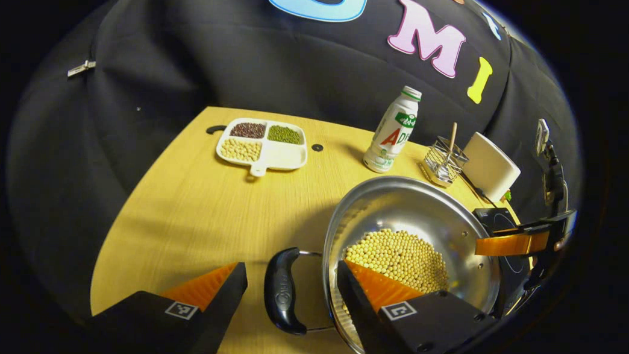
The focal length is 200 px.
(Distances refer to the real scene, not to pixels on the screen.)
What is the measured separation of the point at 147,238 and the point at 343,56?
614 mm

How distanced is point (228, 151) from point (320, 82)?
1.166ft

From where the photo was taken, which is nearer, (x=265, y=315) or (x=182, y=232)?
(x=265, y=315)

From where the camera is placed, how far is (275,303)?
8.9 centimetres

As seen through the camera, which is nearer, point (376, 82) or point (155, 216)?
point (155, 216)

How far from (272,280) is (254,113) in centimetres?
47.2

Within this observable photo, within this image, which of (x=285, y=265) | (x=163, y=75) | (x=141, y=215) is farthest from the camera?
(x=163, y=75)

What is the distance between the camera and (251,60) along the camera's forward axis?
388mm

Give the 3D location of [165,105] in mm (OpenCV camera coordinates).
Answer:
(-410, -232, 385)

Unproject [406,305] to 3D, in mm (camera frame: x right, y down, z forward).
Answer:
(49, 71, 67)

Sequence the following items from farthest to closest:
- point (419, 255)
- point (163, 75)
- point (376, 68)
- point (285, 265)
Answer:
point (376, 68) > point (163, 75) > point (419, 255) > point (285, 265)

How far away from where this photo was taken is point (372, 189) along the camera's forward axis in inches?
8.83

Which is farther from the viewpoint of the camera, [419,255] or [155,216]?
[419,255]

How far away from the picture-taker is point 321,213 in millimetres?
266

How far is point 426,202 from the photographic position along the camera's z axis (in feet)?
0.861

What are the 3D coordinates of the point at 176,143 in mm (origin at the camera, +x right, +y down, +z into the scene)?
(-251, -71, 282)

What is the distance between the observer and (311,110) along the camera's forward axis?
53.1 centimetres

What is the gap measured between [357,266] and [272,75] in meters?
0.504

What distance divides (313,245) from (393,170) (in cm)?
28.8

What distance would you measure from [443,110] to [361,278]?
0.823 metres

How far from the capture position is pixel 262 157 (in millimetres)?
298

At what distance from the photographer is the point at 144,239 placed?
5.56 inches

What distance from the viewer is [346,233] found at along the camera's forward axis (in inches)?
8.63
